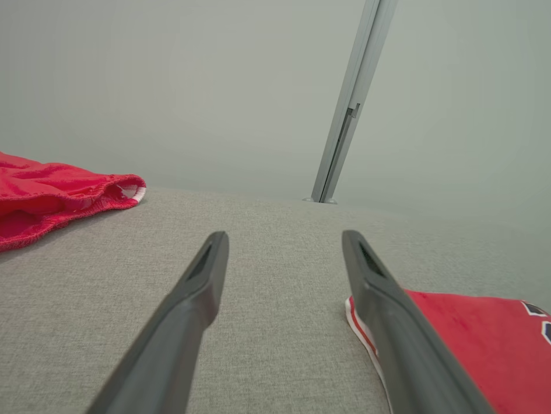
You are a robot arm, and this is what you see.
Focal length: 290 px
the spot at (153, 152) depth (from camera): 69.0 cm.
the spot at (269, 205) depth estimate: 43.7 cm.
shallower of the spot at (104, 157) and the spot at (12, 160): The spot at (12, 160).
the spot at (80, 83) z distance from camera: 60.4 cm.
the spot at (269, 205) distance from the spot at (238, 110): 32.6 cm.
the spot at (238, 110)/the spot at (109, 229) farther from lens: The spot at (238, 110).
